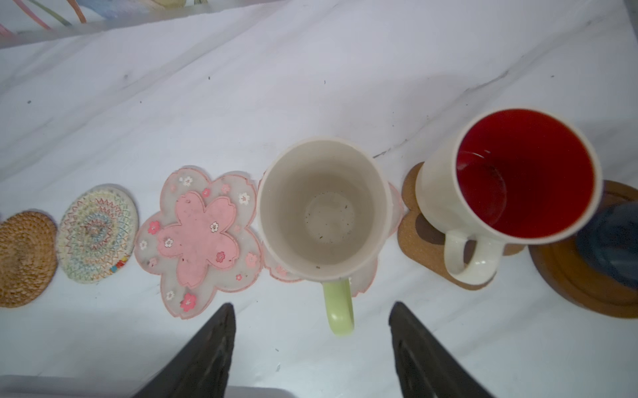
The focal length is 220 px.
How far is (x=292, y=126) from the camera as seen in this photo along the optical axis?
0.261m

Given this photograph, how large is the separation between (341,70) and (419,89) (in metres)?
0.092

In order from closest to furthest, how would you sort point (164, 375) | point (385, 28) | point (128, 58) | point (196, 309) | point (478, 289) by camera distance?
point (164, 375) < point (478, 289) < point (196, 309) < point (385, 28) < point (128, 58)

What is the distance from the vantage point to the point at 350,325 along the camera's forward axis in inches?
5.45

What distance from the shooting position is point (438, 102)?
244mm

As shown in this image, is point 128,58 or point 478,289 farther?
point 128,58

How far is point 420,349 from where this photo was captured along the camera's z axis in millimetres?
71

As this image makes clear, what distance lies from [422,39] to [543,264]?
0.246 meters

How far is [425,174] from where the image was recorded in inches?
7.67

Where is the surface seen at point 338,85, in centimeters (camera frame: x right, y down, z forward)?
(3.3, -11.4, 26.3)

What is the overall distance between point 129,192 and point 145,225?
1.86 inches

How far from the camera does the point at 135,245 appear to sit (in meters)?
0.259

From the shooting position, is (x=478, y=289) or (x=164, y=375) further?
(x=478, y=289)

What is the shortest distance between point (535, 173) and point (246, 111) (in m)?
0.282

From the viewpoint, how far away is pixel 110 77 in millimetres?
311

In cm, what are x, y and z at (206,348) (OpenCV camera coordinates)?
(-3.2, 4.7, 7.0)

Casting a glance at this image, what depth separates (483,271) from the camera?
15.0 centimetres
